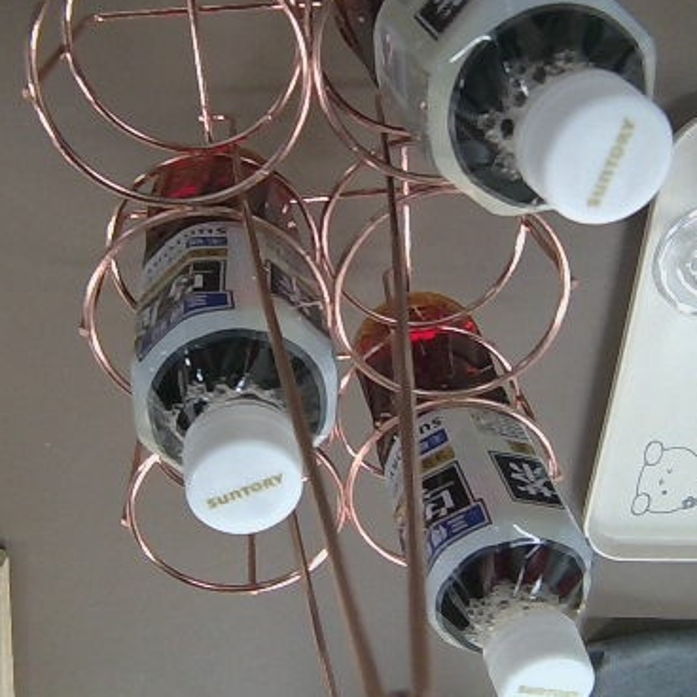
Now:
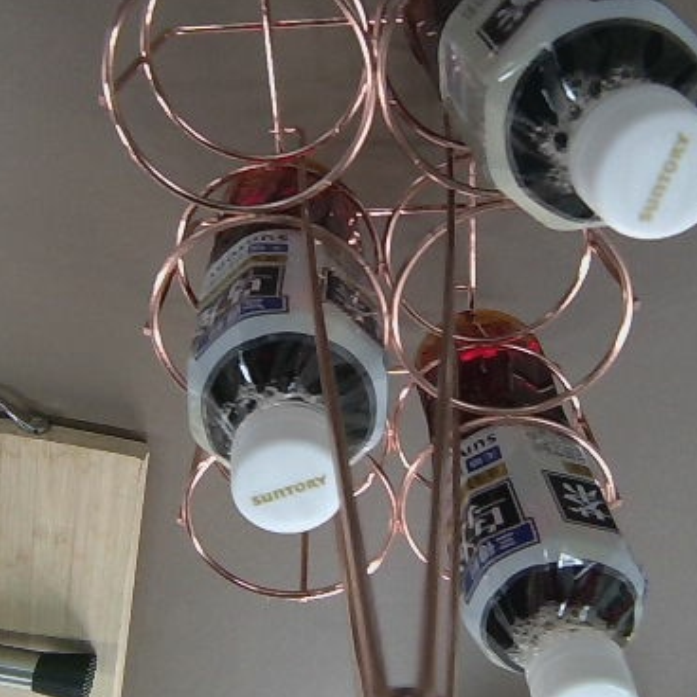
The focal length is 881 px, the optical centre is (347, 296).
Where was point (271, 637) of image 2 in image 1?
out of view
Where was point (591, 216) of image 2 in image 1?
moved
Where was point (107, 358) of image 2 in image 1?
out of view
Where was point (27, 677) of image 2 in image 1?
out of view
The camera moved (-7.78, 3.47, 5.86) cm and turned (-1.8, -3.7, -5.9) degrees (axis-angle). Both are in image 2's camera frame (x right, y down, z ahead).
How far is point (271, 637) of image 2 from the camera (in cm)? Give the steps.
Match in image 1: out of view, so can't triangulate
Depth ≈ 59.9 cm
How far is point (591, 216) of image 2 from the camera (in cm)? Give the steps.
Match in image 1: it moved, so can't triangulate
Depth ≈ 26.0 cm
